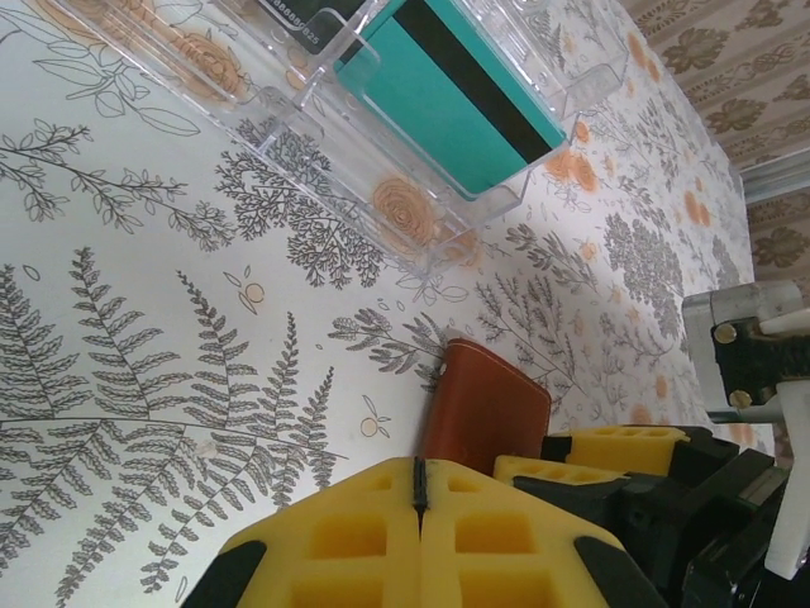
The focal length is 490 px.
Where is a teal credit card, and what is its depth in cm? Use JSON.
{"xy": [439, 82], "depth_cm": 19.4}
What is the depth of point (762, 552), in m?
0.135
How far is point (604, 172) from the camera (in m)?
0.411
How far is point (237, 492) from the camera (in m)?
0.168
